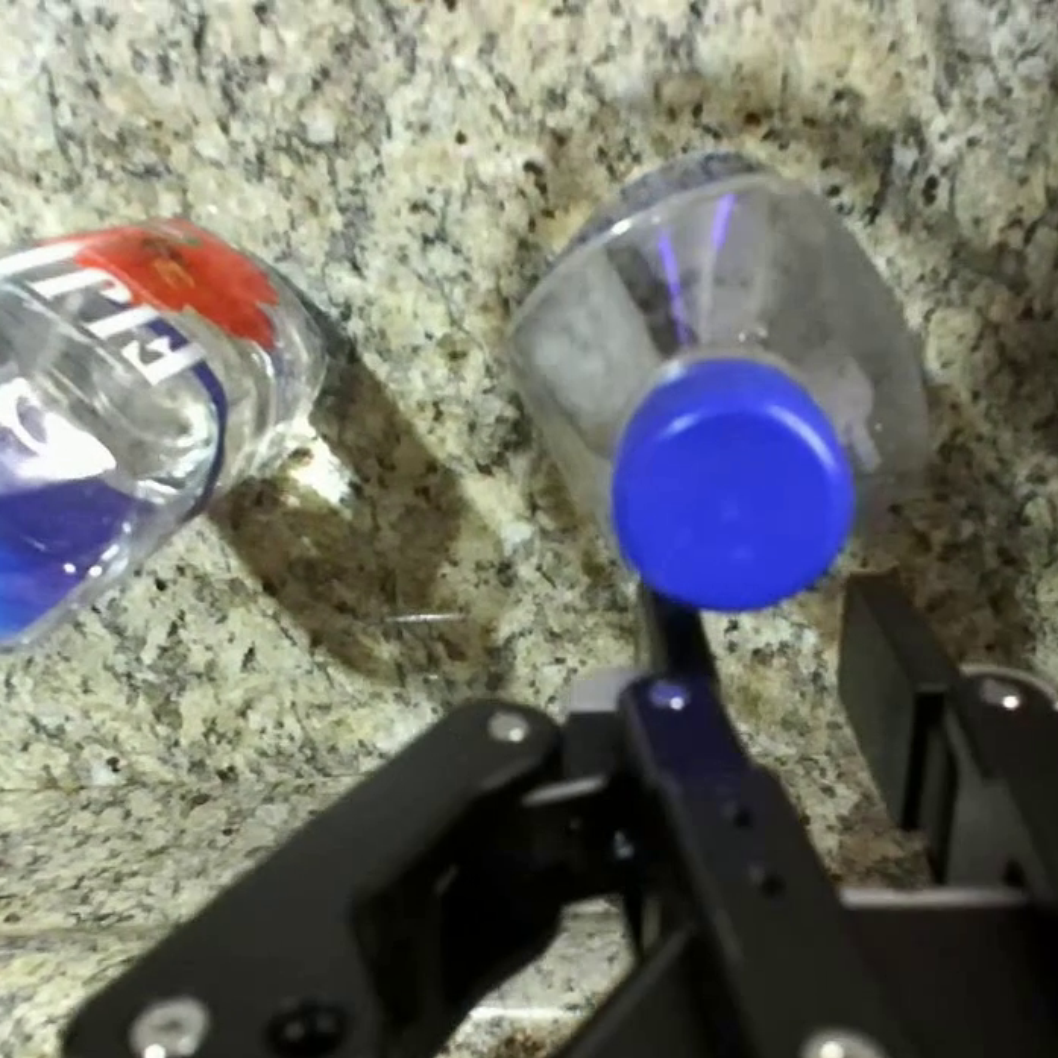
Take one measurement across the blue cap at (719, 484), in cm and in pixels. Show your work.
Real size ≈ 2.9 cm
Edges: (612, 484), (852, 484)
Size in pixels = 852 − 612 = 240 px
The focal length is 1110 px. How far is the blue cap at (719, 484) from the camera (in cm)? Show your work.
Depth = focal length × real size ÷ size in pixels = 1110 × 2.9 ÷ 240 = 13.4 cm
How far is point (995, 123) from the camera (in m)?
0.282
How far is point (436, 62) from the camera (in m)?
0.288
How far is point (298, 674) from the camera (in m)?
0.358
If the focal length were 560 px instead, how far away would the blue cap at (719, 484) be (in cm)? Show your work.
Depth = focal length × real size ÷ size in pixels = 560 × 2.9 ÷ 240 = 6.8 cm
